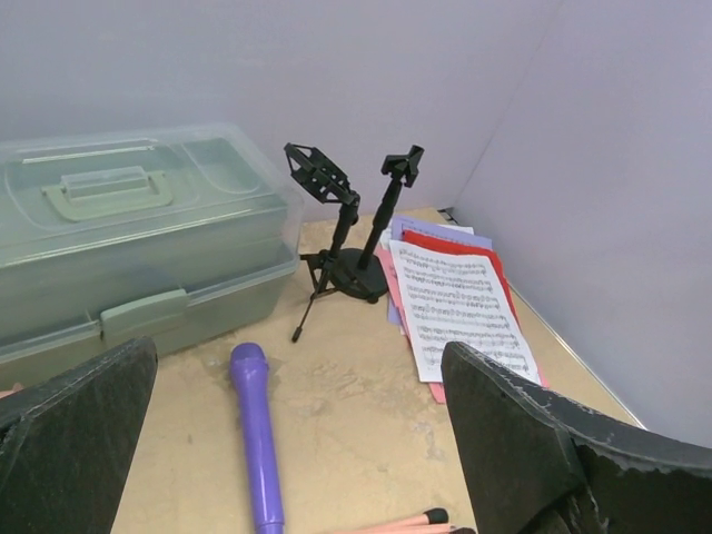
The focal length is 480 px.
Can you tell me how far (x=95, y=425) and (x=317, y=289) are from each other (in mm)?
616

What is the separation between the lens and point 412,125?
2.796ft

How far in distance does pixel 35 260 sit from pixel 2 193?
86mm

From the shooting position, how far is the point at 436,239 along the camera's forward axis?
3.119ft

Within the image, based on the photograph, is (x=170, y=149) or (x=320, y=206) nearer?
(x=170, y=149)

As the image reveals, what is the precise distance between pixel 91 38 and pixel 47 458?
22.05 inches

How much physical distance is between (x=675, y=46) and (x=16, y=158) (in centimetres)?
84.9

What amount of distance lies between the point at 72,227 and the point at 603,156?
77.6 centimetres

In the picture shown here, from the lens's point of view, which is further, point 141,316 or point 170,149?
point 170,149

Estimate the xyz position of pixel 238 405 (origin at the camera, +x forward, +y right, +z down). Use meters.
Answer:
(0.553, -0.138, 0.162)

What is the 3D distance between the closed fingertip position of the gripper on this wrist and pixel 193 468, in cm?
43.8

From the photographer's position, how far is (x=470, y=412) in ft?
0.40

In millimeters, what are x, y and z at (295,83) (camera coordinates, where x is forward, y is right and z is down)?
(678, -87, -260)

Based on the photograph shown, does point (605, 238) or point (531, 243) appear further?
point (531, 243)

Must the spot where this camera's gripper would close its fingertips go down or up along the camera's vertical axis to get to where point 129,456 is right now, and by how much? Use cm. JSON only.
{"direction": "down", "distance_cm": 2.6}

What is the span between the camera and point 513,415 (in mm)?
96

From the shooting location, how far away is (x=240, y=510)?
0.49 metres

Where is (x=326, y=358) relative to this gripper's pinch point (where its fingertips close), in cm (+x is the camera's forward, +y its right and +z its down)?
(52.4, -2.4, 10.3)

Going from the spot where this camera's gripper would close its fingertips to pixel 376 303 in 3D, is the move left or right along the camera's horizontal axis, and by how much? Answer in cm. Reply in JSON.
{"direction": "right", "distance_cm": 5.0}

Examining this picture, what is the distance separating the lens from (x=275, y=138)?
72.4cm

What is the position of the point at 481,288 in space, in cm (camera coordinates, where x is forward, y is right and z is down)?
(88.1, 22.3, 3.9)

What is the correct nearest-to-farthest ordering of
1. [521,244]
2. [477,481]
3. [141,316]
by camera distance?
[477,481] < [141,316] < [521,244]

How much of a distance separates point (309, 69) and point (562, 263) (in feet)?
1.84

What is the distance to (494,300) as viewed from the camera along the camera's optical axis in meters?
0.87

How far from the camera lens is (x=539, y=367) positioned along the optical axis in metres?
0.79

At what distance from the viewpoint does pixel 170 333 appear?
54.9 centimetres

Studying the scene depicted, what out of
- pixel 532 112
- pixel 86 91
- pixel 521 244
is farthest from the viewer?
pixel 521 244
